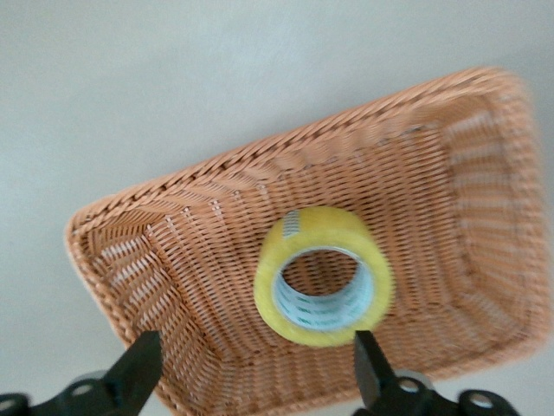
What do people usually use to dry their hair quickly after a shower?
A hair dryer

Depth to pixel (469, 321), please. I need it in m.
0.307

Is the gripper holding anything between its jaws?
No, the black jaws are wide apart with nothing held between them.

How far away does pixel (409, 202) sit from the point where this was shot, in m?
0.296

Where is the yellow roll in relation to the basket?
The yellow roll is inside the woven basket.

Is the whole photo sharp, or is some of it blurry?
Some of it is blurry, especially the right side of the basket.

Range to the tape at (325, 276), in m?
0.324

